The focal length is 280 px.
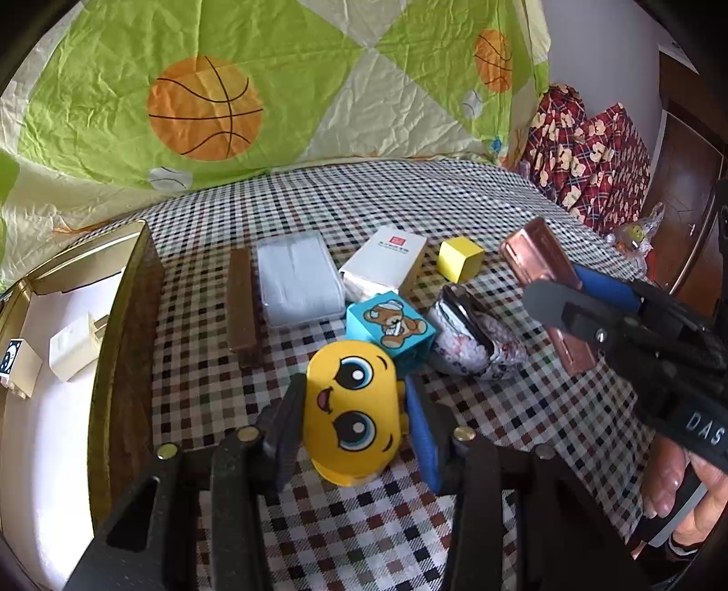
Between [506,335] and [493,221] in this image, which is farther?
[493,221]

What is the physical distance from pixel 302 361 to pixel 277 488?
0.095 m

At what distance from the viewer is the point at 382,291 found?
172mm

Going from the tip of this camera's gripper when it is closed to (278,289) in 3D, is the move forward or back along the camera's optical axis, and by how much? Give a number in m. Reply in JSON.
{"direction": "forward", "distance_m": 0.040}

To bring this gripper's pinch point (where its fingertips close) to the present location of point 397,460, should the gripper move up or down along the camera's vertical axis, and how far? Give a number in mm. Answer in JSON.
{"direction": "down", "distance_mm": 37}

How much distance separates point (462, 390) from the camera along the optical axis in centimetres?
14.7

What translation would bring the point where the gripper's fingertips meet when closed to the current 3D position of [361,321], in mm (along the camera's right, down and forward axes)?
(3, -30, 9)

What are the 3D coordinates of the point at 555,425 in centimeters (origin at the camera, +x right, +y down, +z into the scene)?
(12.2, 7.0, 12.7)

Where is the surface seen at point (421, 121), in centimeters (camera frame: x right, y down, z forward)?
(11.5, -33.3, 39.7)

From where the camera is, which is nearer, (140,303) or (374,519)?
(374,519)

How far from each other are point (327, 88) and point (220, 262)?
29.2 centimetres

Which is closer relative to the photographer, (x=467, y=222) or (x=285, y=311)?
(x=285, y=311)

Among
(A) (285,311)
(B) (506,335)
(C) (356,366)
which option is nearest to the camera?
(C) (356,366)

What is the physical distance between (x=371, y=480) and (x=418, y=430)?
3.9cm

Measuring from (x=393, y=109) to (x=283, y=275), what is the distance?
0.371 metres

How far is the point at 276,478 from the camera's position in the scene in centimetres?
6.5

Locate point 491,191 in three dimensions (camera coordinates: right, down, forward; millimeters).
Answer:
(228, -202, 399)

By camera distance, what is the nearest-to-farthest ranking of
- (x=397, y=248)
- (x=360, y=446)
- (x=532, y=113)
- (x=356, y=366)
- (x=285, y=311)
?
(x=360, y=446)
(x=356, y=366)
(x=285, y=311)
(x=397, y=248)
(x=532, y=113)

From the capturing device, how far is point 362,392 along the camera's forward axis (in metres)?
0.109

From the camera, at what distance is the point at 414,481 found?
11.1 cm

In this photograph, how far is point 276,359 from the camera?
15.6 cm

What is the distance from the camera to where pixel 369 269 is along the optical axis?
0.178 m

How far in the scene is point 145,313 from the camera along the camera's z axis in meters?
0.150

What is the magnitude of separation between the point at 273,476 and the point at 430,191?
38.5 centimetres

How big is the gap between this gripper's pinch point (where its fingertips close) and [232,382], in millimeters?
71

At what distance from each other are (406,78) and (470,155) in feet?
0.763

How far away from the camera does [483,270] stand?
23.1cm
